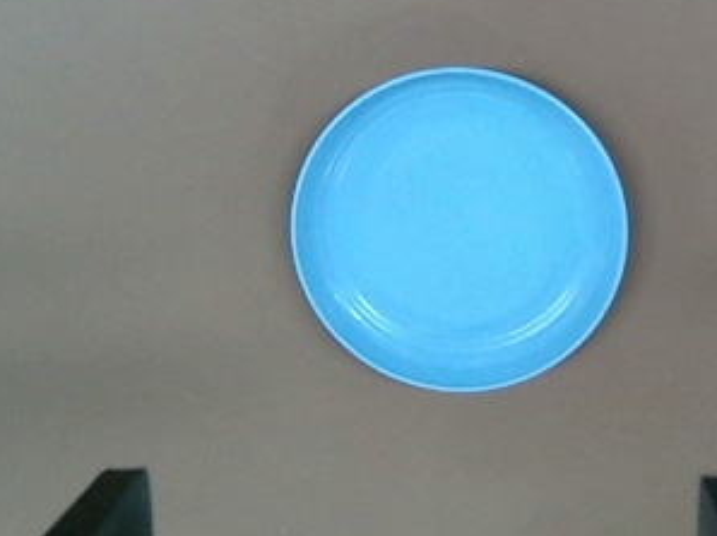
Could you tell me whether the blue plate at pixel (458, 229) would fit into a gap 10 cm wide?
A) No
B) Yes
A)

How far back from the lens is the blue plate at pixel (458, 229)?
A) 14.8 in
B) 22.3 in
B)

